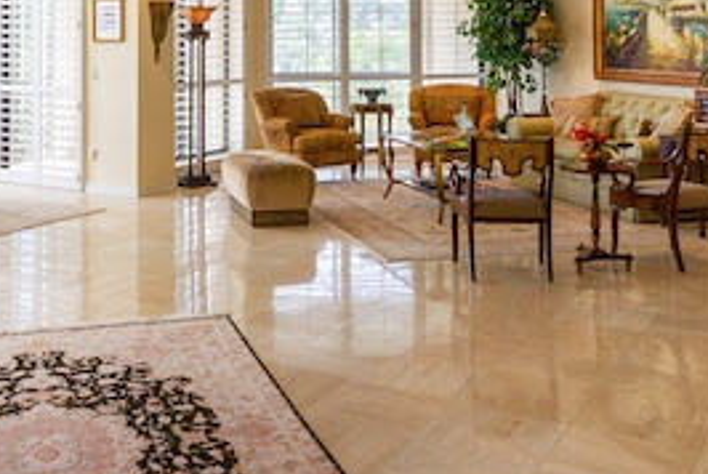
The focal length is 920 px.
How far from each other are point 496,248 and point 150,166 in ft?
12.8

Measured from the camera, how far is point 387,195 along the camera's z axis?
353 inches

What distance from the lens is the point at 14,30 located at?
937cm

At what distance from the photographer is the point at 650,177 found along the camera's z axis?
7841 mm

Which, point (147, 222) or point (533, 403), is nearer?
point (533, 403)

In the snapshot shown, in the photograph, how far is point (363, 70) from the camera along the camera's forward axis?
36.5 feet

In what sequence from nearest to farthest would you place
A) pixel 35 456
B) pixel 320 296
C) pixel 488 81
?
pixel 35 456 < pixel 320 296 < pixel 488 81

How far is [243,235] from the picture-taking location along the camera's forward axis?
23.6 ft

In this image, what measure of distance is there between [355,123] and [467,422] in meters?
8.04

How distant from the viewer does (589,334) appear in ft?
15.8

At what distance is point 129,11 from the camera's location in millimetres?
8684

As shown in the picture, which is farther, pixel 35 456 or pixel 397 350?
pixel 397 350

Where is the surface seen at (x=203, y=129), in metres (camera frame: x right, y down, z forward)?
(-1.60, -1.15, 9.64)

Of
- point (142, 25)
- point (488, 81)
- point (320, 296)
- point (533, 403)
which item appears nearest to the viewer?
point (533, 403)

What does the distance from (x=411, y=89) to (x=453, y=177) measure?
13.8 feet

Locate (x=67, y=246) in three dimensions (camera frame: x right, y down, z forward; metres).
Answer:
(-2.11, 0.06, 6.74)

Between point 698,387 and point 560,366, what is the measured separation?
1.88 feet

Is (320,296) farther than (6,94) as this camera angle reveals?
No

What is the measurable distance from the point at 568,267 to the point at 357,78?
216 inches

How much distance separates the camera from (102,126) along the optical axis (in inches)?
356

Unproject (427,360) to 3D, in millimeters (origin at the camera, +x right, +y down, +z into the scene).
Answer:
(327, 551, 4370)

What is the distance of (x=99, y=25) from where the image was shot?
887 centimetres

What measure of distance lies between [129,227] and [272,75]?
3977mm
